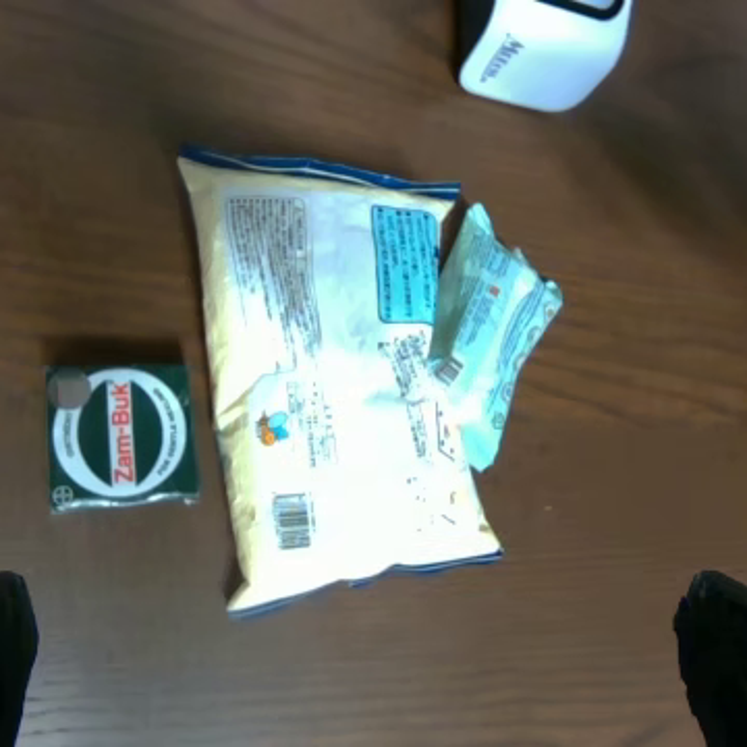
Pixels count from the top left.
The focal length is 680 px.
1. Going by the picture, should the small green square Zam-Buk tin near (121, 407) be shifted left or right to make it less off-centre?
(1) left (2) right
2
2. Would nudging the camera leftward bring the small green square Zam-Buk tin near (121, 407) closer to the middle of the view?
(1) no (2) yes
2
